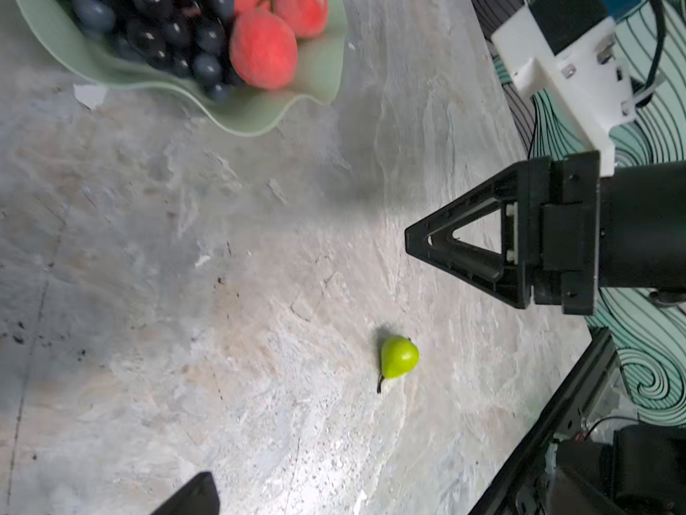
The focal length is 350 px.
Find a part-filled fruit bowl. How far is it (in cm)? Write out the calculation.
Pixel: (228, 36)
Endpoints: (48, 50), (343, 50)
Span in pixels = 343 − 48 = 295 px
Real span ≈ 17.2 cm
Depth = focal length × real span / span in pixels = 350 × 17.2 / 295 = 20.4 cm
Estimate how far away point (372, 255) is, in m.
0.328
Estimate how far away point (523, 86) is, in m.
0.182
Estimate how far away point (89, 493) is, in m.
0.178
